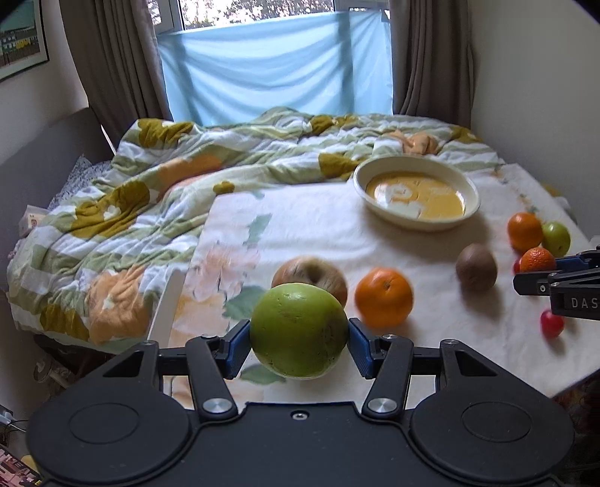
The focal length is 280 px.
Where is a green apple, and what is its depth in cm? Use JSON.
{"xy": [299, 325], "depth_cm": 11.9}
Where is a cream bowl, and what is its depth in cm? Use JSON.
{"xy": [371, 168], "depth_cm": 43.5}
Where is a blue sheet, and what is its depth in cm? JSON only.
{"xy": [317, 63], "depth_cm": 125.1}
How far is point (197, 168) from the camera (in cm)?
87.0
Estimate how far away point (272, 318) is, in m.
0.122
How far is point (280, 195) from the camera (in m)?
0.442
